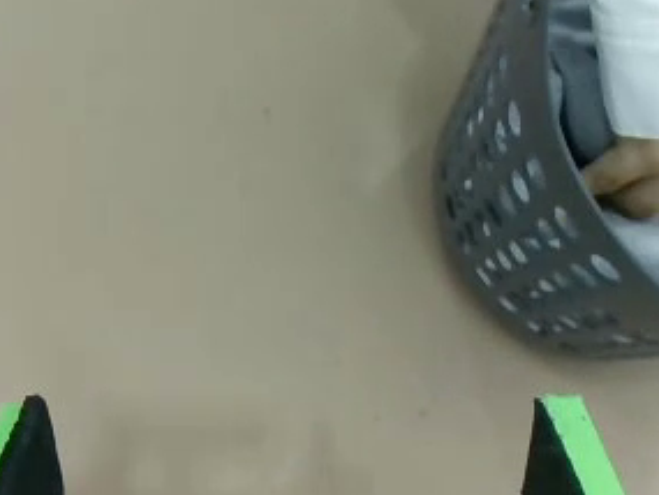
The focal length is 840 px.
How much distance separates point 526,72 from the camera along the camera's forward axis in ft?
0.984

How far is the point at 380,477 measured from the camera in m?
0.441

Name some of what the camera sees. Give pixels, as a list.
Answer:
- black mesh basket (509, 202)

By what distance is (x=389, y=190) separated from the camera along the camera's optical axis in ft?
1.585

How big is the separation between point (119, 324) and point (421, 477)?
0.182 metres

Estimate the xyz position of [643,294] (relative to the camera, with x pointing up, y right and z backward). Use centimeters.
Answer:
(-1.9, 11.7, -29.9)

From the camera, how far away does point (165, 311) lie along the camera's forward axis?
17.37 inches

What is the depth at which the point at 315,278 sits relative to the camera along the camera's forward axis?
1.515 feet

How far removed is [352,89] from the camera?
49.5 centimetres

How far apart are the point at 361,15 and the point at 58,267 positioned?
0.787 feet

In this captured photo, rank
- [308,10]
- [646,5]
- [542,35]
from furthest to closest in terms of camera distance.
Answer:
[308,10]
[646,5]
[542,35]

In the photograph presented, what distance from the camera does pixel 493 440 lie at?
0.458 meters

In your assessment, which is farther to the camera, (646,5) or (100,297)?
(100,297)

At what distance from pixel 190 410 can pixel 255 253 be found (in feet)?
0.305

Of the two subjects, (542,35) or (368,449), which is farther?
(368,449)

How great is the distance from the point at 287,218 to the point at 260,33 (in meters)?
0.117

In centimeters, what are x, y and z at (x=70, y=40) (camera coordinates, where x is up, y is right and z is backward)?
(12.1, -15.3, -46.9)

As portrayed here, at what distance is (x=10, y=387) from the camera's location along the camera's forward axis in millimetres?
415
